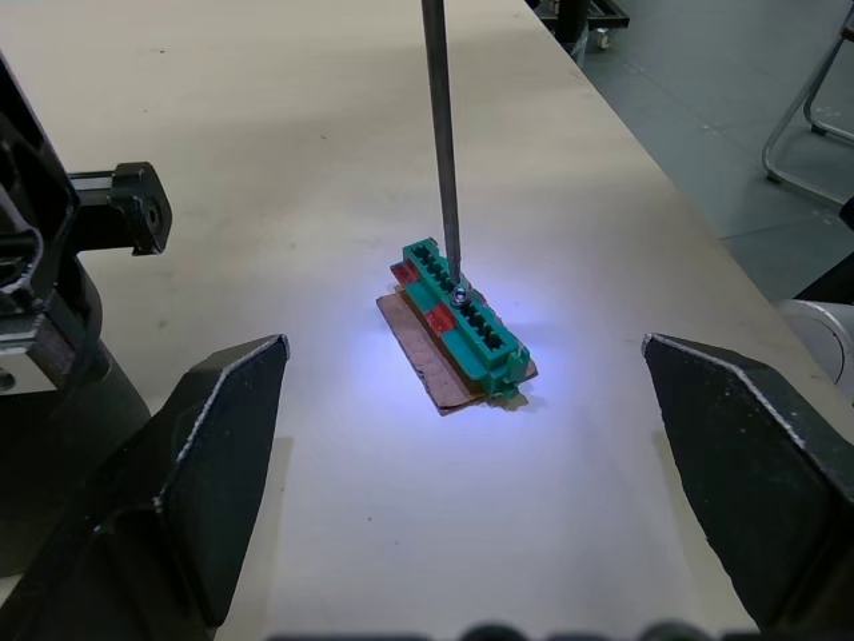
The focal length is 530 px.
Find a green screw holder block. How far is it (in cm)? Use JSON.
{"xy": [487, 353], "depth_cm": 12.0}
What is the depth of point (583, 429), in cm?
12.3
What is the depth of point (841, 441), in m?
0.063
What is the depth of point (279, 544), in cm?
10.5
